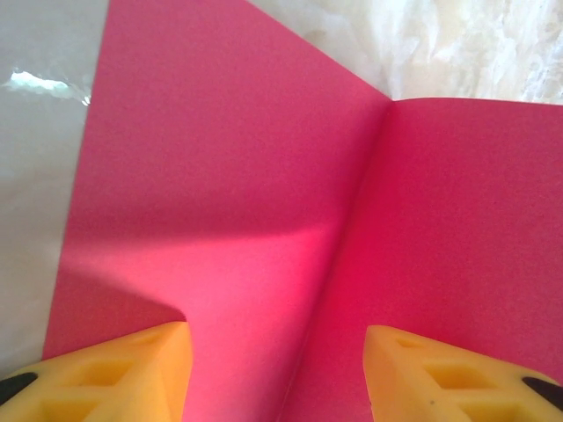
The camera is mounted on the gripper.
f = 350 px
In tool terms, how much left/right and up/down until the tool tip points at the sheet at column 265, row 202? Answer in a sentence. To point right at the sheet at column 265, row 202, I need to shift 4 millimetres left and 33 millimetres up.
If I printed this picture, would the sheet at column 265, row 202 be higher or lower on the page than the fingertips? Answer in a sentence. In the picture, the sheet at column 265, row 202 appears higher than the fingertips.
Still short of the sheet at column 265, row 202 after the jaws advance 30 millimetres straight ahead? No.
